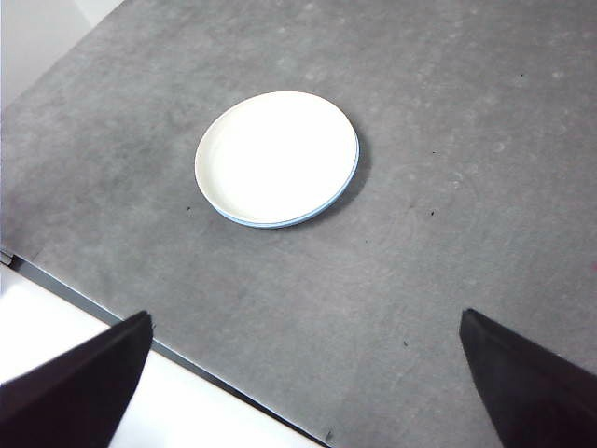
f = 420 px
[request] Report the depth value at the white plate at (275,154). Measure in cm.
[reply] about 54.2 centimeters
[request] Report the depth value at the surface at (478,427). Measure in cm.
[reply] about 34.5 centimeters
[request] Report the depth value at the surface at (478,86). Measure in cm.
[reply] about 54.6 centimeters
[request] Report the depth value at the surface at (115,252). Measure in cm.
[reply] about 52.5 centimeters
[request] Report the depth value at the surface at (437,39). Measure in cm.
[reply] about 61.1 centimeters
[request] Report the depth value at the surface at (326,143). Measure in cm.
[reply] about 52.8 centimeters
